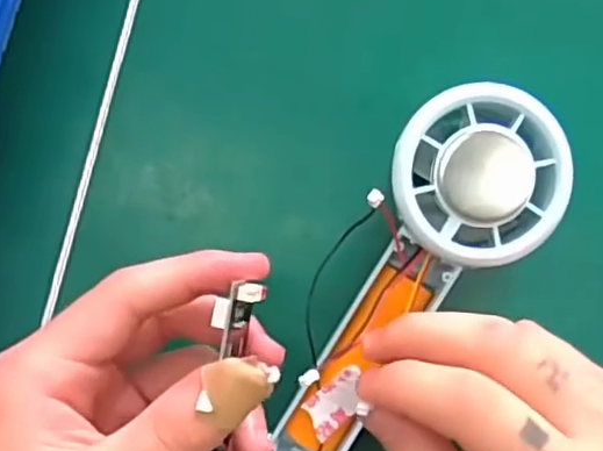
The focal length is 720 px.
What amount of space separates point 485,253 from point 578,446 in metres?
0.068

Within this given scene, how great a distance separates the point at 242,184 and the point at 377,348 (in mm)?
98

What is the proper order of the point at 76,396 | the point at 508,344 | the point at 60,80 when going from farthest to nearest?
the point at 60,80 → the point at 76,396 → the point at 508,344

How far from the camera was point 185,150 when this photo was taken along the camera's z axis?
29.0cm

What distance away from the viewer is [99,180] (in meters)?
0.289

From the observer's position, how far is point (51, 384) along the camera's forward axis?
218 mm

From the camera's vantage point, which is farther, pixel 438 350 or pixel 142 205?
pixel 142 205

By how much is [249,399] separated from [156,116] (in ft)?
0.425

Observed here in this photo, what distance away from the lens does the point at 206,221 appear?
11.29 inches

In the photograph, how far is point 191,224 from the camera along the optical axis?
0.288 meters

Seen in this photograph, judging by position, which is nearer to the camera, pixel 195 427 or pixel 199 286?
pixel 195 427

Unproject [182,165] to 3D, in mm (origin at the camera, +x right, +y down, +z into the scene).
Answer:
(-44, -22, 289)

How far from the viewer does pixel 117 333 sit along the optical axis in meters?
0.225

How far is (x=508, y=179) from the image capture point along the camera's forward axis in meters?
0.224

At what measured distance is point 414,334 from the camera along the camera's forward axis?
212mm

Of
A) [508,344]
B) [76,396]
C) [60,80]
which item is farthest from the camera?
[60,80]

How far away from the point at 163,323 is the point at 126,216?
0.186 ft

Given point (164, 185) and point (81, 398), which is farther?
point (164, 185)

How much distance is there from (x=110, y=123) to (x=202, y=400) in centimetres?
12.9

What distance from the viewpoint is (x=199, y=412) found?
205 mm

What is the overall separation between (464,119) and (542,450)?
105 millimetres

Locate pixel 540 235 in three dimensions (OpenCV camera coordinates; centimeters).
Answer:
(7.8, 0.3, 22.6)

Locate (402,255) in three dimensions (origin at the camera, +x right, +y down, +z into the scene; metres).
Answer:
(0.035, 0.010, 0.245)
